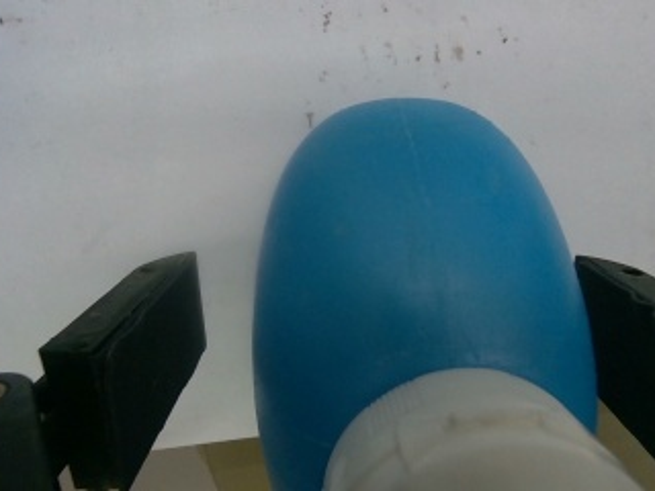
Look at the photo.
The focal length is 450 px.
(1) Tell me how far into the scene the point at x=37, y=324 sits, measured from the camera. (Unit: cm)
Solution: Maybe 23.0 cm.
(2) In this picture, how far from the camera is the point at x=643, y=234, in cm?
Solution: It's roughly 22.6 cm from the lens.
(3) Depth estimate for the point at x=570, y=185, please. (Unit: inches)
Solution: Roughly 8.7 in from the viewpoint.
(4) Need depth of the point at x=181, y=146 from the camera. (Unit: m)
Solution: Around 0.214 m.
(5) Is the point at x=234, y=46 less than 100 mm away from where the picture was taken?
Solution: Nope.
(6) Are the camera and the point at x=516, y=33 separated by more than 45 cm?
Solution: Nope.
